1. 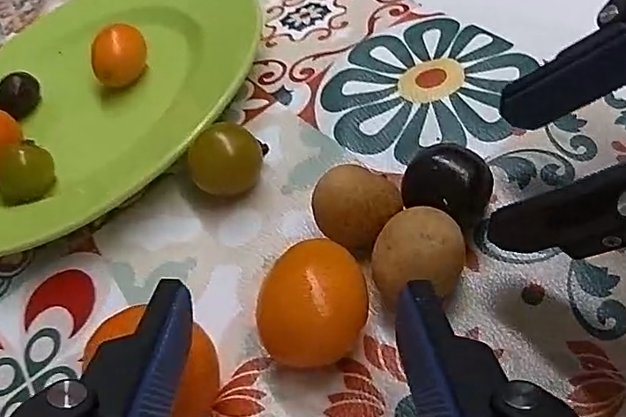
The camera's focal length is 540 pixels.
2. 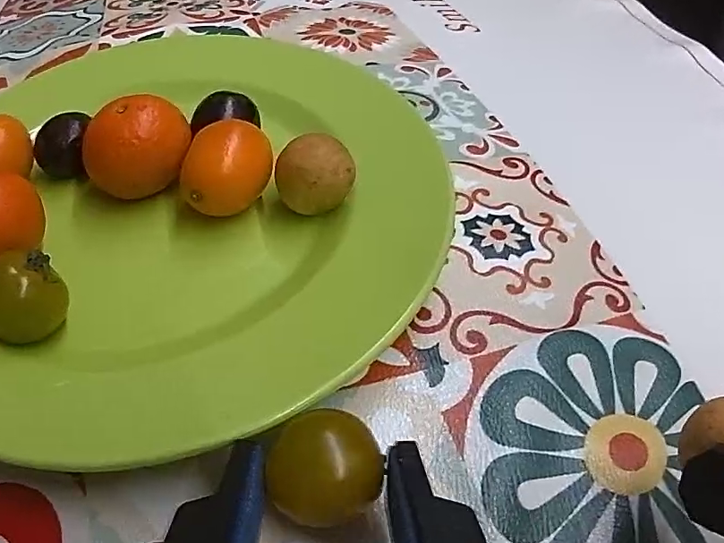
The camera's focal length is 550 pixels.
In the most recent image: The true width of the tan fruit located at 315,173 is 0.027 meters.
